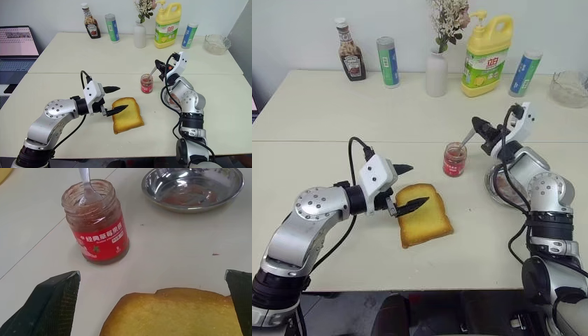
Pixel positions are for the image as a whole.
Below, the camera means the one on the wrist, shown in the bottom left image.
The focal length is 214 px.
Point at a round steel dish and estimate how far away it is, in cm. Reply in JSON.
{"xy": [194, 183], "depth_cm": 33.0}
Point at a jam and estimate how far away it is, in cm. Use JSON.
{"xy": [96, 222], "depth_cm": 20.8}
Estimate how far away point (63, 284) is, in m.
0.08
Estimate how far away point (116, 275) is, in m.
0.24
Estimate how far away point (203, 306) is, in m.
0.17
